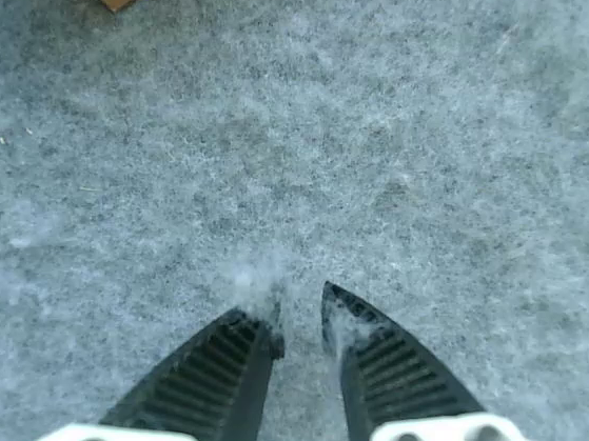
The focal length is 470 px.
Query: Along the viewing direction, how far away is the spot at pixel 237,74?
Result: 141 millimetres
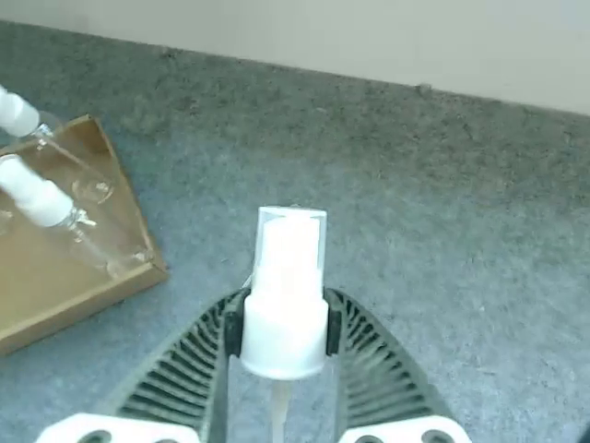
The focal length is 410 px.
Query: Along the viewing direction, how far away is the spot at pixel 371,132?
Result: 392 millimetres
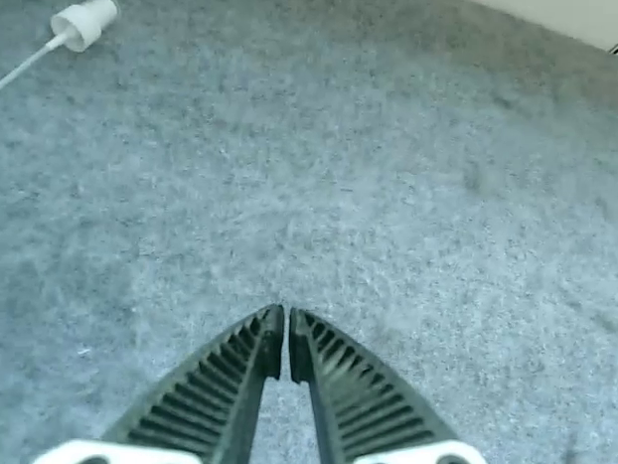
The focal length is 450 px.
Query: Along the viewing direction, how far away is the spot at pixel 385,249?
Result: 283 millimetres
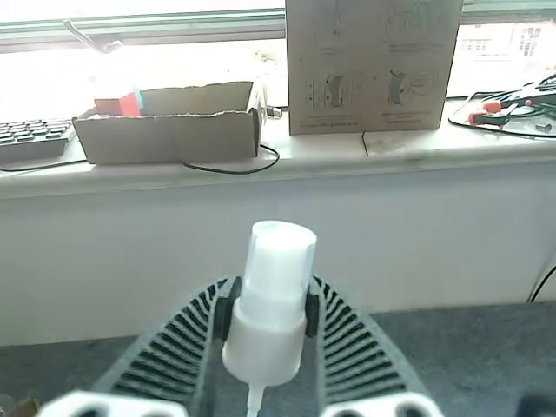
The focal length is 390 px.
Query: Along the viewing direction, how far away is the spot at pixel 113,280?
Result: 517 millimetres
